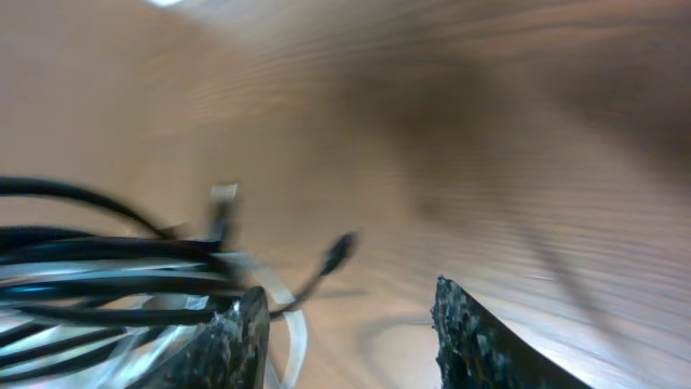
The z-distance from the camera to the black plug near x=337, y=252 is 30.8 cm.
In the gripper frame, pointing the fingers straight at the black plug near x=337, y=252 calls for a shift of 0.6 cm left and 10.4 cm down.
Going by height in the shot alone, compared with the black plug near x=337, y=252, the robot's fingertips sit lower.
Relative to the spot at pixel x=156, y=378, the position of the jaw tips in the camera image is higher.
